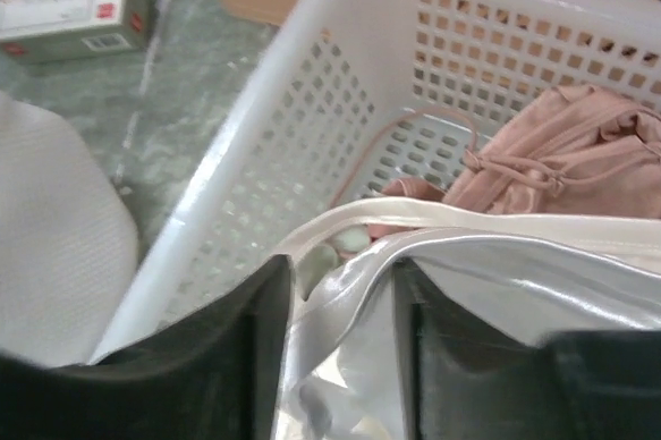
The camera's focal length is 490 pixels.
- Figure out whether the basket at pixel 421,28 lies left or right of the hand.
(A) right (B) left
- (A) right
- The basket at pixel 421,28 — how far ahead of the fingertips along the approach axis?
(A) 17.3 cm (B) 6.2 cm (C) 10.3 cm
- (A) 17.3 cm
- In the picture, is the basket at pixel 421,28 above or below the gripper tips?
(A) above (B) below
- (A) above
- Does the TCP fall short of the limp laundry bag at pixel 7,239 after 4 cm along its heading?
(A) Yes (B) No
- (A) Yes
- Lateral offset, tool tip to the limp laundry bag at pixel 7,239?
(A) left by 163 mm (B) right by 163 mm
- (A) left by 163 mm
